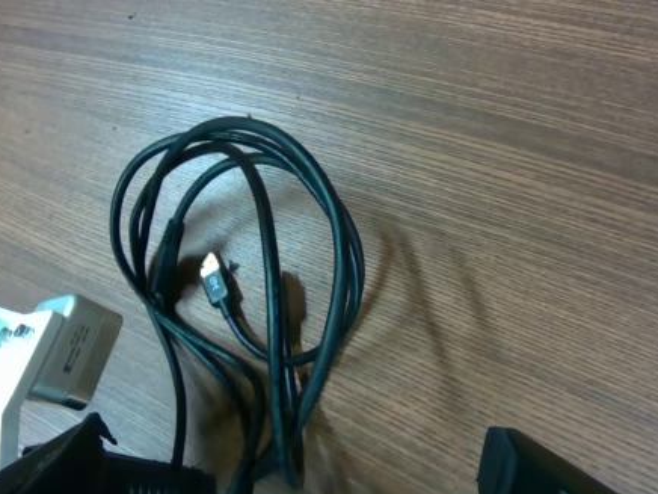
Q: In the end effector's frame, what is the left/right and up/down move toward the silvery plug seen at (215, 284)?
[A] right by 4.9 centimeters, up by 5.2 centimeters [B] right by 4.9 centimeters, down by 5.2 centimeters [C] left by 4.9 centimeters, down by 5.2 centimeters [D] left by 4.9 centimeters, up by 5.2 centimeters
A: C
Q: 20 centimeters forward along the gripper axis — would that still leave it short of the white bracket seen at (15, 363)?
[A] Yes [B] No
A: B
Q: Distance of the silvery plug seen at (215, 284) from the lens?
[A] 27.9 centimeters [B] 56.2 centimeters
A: A
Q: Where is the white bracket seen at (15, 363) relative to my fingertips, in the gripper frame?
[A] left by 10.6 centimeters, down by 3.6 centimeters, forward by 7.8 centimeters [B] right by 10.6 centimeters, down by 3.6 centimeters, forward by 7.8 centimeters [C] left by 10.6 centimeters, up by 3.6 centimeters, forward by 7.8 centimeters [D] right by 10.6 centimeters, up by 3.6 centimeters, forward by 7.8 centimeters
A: A
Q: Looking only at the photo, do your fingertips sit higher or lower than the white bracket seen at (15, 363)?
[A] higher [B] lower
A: B
